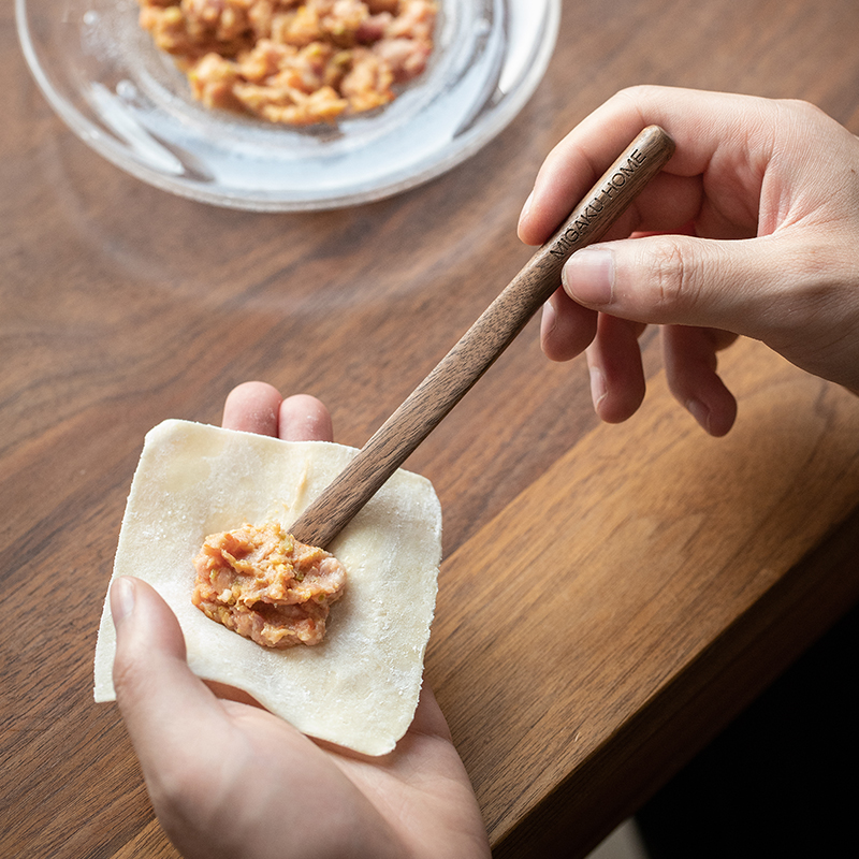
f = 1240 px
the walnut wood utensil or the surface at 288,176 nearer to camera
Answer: walnut wood utensil
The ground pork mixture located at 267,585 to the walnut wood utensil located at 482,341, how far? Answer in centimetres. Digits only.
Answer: 8.8
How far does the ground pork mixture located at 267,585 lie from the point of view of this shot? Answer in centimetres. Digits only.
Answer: 32.9
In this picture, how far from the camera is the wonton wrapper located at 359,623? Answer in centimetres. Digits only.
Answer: 33.6
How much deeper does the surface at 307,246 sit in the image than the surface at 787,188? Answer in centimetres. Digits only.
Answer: 8.2
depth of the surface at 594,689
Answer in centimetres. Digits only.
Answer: 36.5
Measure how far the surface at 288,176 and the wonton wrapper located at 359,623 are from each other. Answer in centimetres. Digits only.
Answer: 16.4
